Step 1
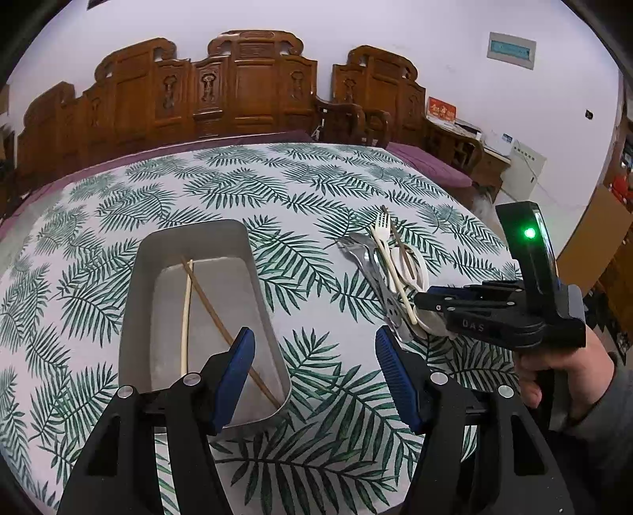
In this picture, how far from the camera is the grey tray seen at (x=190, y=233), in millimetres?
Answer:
Somewhere near 248 mm.
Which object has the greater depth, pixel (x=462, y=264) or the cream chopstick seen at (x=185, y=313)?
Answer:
Pixel (x=462, y=264), by depth.
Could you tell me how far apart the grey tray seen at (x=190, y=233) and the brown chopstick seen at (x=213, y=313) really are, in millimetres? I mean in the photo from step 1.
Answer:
I get 97 mm.
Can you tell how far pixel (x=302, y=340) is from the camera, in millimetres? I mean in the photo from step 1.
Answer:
It's about 223 mm away.
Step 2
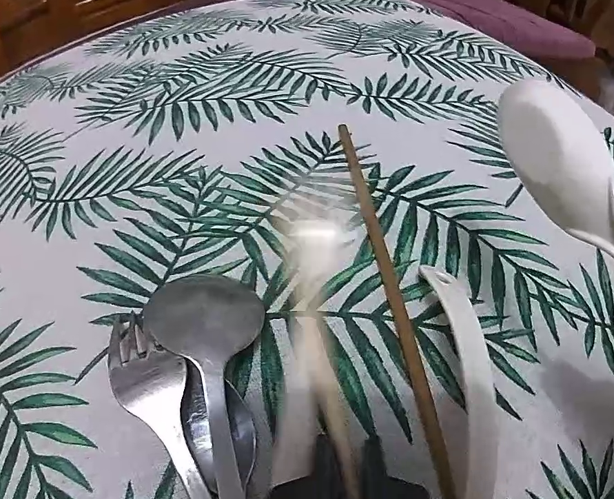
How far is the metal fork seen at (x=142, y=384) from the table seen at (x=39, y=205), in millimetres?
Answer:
About 164 mm, straight-line.
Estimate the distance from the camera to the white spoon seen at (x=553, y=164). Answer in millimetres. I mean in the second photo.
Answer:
Somewhere near 96 mm.
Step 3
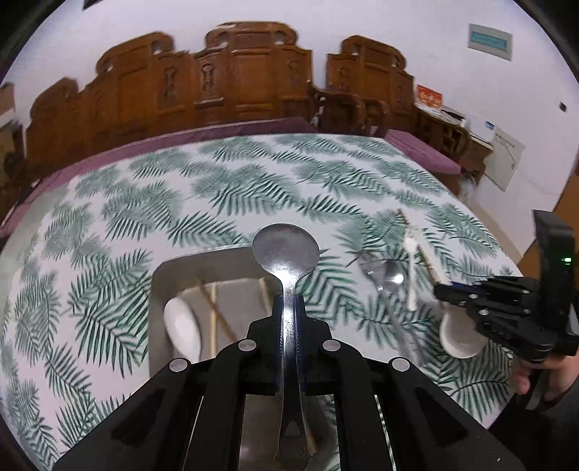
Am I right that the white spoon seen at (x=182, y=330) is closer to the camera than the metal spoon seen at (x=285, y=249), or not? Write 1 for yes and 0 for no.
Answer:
0
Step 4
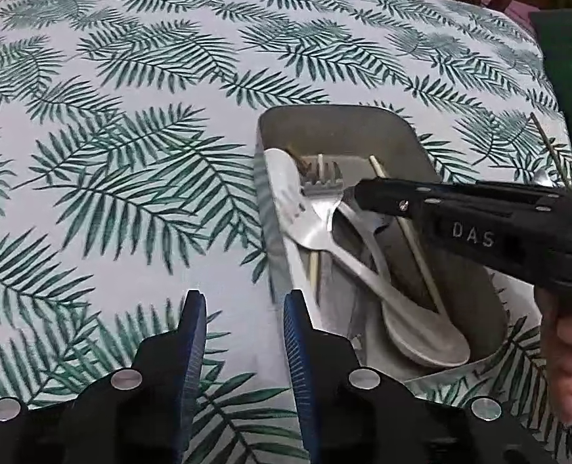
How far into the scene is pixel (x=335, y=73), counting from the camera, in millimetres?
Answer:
Looks like 436 mm.
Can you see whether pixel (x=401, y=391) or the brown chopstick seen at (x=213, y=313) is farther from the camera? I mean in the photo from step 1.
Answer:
The brown chopstick seen at (x=213, y=313) is more distant.
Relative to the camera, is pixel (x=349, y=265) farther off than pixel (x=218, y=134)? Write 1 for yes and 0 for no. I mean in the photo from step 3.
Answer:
0
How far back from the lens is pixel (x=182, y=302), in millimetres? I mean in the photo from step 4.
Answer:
Roughly 248 mm from the viewpoint.
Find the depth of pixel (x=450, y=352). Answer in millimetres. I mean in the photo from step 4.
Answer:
I'd estimate 224 mm.
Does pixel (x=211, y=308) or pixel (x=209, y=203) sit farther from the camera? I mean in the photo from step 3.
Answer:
Pixel (x=209, y=203) is the more distant one.
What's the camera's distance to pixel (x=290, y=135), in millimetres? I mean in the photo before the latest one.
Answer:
Close to 622 mm.
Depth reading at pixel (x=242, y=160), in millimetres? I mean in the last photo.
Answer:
Pixel (x=242, y=160) sits about 331 mm away.
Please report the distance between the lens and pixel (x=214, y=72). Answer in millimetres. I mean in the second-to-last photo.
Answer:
Around 897 mm.
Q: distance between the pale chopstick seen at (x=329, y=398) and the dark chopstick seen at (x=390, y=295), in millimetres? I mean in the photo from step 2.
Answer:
Around 50 mm, point to point.
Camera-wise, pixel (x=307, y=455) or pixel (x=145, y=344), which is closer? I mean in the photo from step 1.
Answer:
That's pixel (x=307, y=455).
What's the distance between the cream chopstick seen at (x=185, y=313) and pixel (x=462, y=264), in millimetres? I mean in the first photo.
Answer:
Roughly 396 mm in a straight line.
